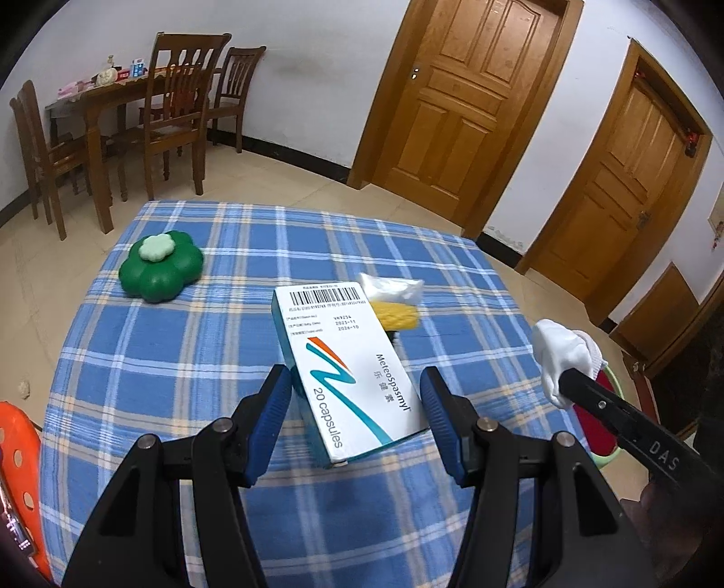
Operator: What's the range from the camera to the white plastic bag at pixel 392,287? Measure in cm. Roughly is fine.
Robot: Roughly 28 cm
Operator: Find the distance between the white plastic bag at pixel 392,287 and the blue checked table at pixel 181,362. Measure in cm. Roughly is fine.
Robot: Roughly 21 cm
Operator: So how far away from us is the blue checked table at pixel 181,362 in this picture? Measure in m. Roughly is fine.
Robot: Roughly 0.19 m
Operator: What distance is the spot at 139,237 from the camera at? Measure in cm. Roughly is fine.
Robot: Roughly 26 cm
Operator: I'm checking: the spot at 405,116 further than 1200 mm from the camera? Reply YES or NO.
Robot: YES
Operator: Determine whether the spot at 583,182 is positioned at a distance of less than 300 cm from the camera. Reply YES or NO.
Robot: YES
